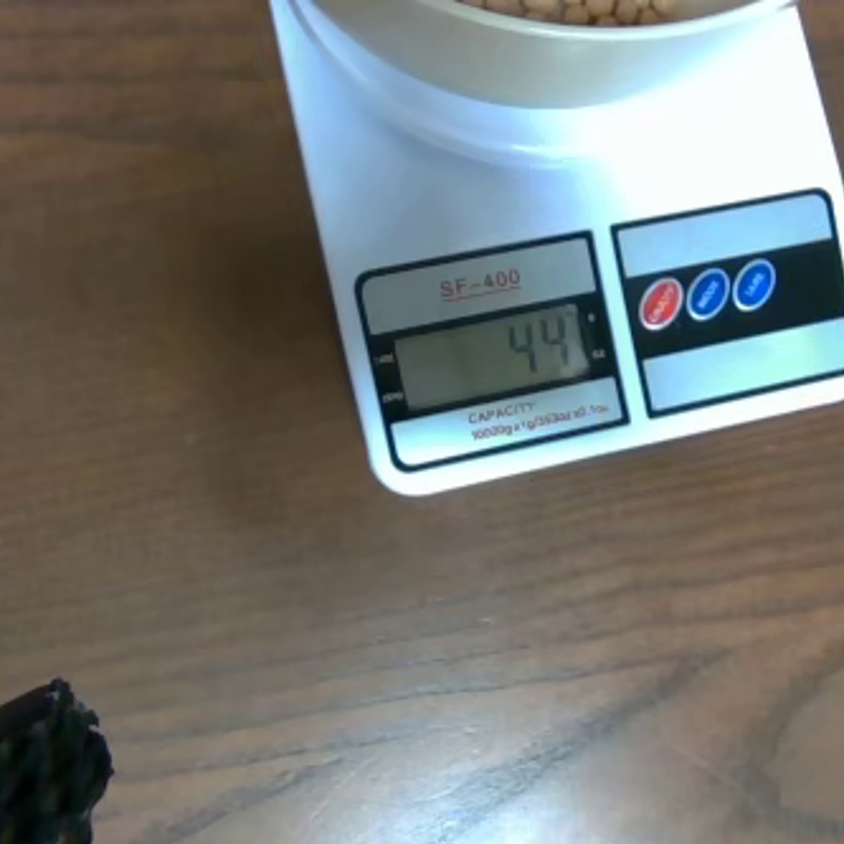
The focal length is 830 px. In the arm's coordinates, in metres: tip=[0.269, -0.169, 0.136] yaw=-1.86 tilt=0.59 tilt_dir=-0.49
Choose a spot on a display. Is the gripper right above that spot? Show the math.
Display: at (480, 358)
Where the gripper would land: (424, 632)
Gap right in the image ≈ 0.013 m
Gap up in the image ≈ 0.075 m
Image right, in the arm's axes = (cos(yaw), sin(yaw)) = (cos(-1.86), sin(-1.86)) = (-0.285, -0.958)
Image up, in the arm's axes = (-sin(yaw), cos(yaw)) = (0.958, -0.285)
Move = gap right · image right + gap up · image up = 0.013 · (-0.285, -0.958) + 0.075 · (0.958, -0.285) = (0.068, -0.034) m
Target = tip + move = (0.269, -0.169) + (0.068, -0.034) = (0.337, -0.203) m
Distance to move = √(0.068² + (-0.034)²) = 0.076 m
Lined up (within 0.02 m)? 0.076 ≥ 0.02, so no
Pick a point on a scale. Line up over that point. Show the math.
Scale: at (594, 269)
Where the gripper would land: (424, 632)
Gap right in the image ≈ 0.044 m
Gap up in the image ≈ 0.101 m
Image right, in the arm's axes = (cos(yaw), sin(yaw)) = (cos(-1.86), sin(-1.86)) = (-0.285, -0.958)
Image up, in the arm's axes = (-sin(yaw), cos(yaw)) = (0.958, -0.285)
Move = gap right · image right + gap up · image up = 0.044 · (-0.285, -0.958) + 0.101 · (0.958, -0.285) = (0.084, -0.071) m
Target = tip + move = (0.269, -0.169) + (0.084, -0.071) = (0.353, -0.240) m
Distance to move = √(0.084² + (-0.071)²) = 0.110 m
Already lined up (within 0.02 m)? 0.110 ≥ 0.02, so no
